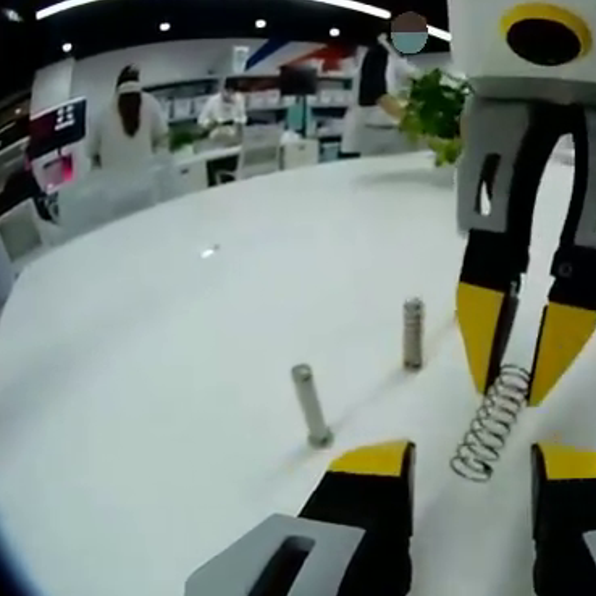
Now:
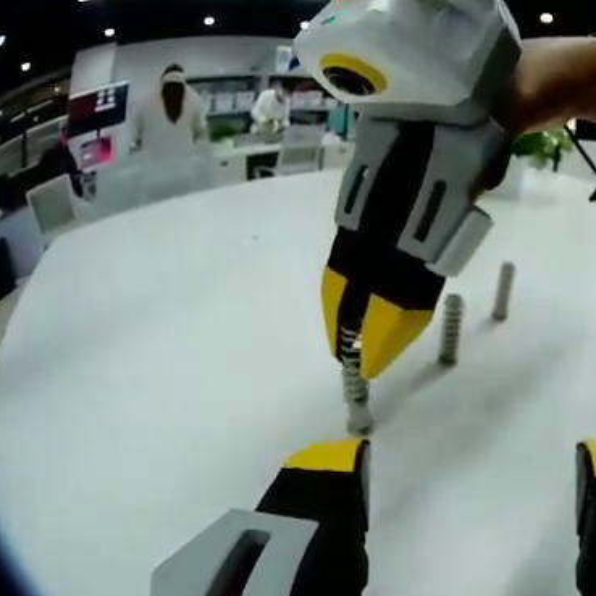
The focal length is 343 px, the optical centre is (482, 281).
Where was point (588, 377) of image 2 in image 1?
hidden
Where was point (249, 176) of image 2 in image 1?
[210, 182]
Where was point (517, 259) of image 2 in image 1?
hidden
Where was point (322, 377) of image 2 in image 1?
[287, 390]
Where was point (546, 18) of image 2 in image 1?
hidden
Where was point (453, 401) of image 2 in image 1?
[420, 404]
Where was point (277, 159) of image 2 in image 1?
[237, 162]
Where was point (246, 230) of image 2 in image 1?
[206, 239]
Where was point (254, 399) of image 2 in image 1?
[222, 420]
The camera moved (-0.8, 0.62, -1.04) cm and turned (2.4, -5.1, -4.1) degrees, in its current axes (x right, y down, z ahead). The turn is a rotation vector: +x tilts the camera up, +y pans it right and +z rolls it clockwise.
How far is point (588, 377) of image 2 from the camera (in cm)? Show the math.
Same point in image 1: hidden, so can't triangulate
Estimated depth: about 27.5 cm
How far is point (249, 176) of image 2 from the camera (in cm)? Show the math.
Same point in image 1: (210, 182)
Lens distortion: too large to triangulate
Estimated depth: about 218.3 cm
